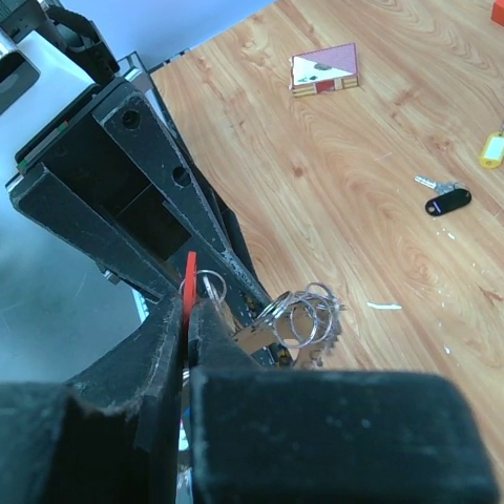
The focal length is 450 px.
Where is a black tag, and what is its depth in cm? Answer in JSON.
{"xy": [454, 200], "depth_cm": 49.2}
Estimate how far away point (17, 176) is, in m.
0.192
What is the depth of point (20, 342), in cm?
61.2
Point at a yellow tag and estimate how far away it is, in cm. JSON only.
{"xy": [500, 139], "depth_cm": 50.5}
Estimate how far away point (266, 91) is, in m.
0.673
